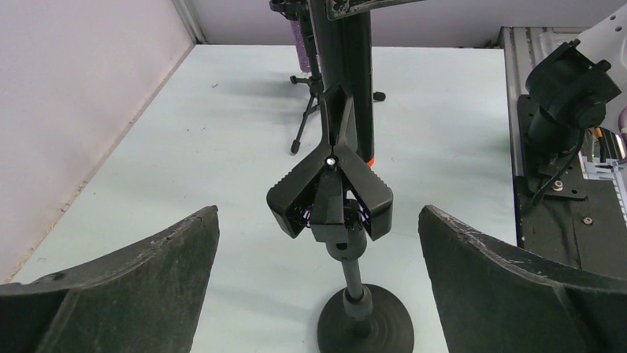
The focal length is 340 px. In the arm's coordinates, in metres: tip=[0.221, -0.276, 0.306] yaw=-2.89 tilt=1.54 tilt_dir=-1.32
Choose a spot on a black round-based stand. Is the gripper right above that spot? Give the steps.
Black round-based stand: at (387, 341)
Going straight down, the gripper lands at: (318, 213)
Error right in the image ≈ 0.024 m
Error up in the image ≈ 0.006 m (measured parallel to the ground, though from here the point appears below the landing spot)
Image right, in the arm's axes = (cos(yaw), sin(yaw)) = (cos(-2.89), sin(-2.89)) = (-0.969, -0.249)
Image up, in the arm's axes = (-sin(yaw), cos(yaw)) = (0.249, -0.969)
Move = error right * image right + error up * image up = 0.024 * (-0.969, -0.249) + 0.006 * (0.249, -0.969) = (-0.022, -0.012) m
Goal = tip + move = (0.221, -0.276) + (-0.022, -0.012) = (0.199, -0.288) m
Length of the move = sqrt((-0.022)^2 + (-0.012)^2) = 0.025 m
Lined up (within 0.02 m)? 0.025 >= 0.02, so no
